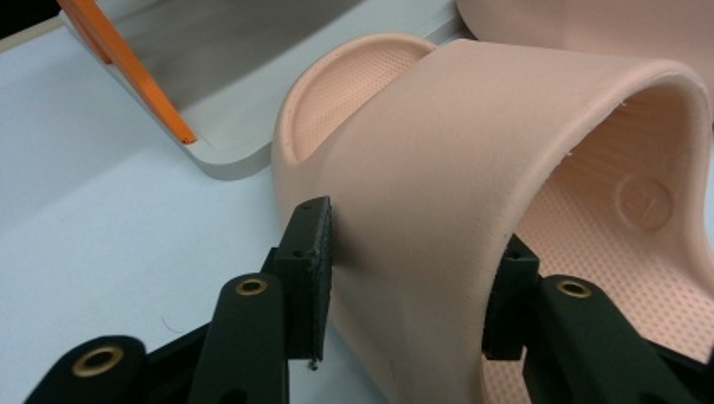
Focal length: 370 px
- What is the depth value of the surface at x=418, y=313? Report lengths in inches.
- 2.9 inches or so.
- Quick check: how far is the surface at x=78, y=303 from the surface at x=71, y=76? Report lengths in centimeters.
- About 18.4 centimeters apart.
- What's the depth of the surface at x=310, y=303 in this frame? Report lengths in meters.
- Its depth is about 0.069 meters.
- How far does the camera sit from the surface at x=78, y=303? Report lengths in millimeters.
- I'd say 149 millimeters.
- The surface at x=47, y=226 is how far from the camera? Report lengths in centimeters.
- 17.4 centimeters or so.
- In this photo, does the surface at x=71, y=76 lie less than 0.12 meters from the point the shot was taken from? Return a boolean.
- False
